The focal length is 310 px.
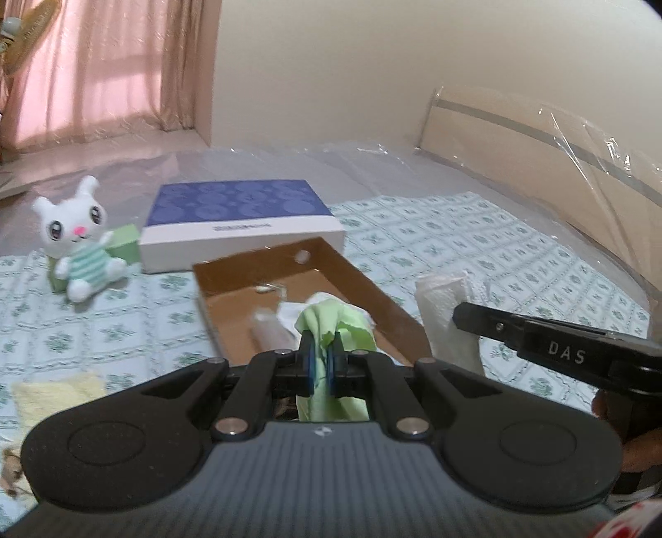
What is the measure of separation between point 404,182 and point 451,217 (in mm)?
272

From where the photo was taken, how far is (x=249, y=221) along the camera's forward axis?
528 millimetres

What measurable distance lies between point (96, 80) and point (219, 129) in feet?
3.45

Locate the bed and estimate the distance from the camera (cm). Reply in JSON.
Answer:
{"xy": [414, 232], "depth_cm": 68.2}

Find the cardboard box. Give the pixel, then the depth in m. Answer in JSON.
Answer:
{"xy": [232, 282], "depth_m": 0.445}

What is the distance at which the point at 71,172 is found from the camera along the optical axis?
0.84 meters

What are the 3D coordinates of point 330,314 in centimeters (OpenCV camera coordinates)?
(0.4, 2.7, 16.3)

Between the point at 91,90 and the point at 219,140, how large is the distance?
1.07 metres

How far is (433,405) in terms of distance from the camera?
0.247 feet

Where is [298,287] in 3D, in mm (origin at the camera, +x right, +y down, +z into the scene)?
(-38, 39, 482)

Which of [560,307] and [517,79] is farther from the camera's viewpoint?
[517,79]

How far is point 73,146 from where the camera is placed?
1276mm

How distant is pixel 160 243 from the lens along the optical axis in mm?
444

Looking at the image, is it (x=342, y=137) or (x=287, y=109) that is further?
(x=342, y=137)

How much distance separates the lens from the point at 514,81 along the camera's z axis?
1.14 m

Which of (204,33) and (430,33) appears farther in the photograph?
(430,33)

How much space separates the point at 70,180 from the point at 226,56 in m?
0.76

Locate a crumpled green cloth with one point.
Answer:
(331, 321)

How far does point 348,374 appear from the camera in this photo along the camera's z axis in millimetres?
101

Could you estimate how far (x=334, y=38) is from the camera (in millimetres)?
1149
